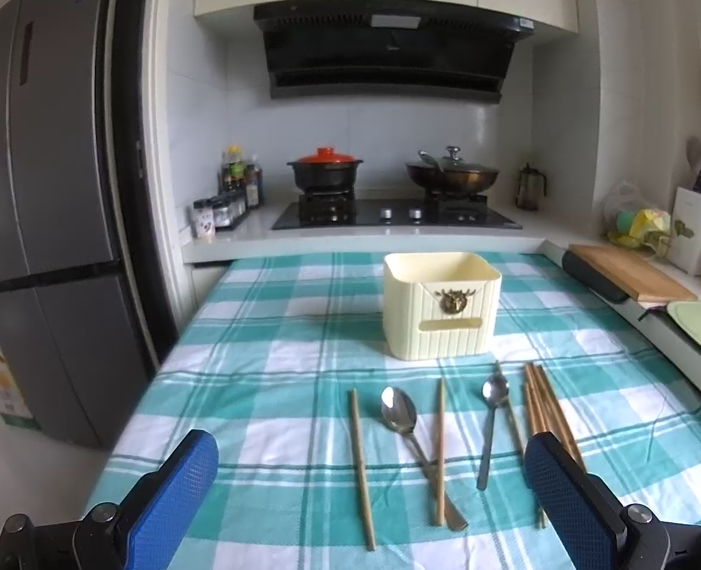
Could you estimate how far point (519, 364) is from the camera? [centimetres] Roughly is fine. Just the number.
51
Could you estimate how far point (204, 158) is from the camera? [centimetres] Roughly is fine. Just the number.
112
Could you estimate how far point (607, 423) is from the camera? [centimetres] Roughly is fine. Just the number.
37
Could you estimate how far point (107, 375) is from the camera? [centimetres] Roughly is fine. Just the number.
103
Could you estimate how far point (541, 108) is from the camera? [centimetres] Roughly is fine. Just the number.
125
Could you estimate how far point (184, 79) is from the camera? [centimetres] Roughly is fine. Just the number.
89
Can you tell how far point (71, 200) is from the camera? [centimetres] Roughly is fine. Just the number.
82
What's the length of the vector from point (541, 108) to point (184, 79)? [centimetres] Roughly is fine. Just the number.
131
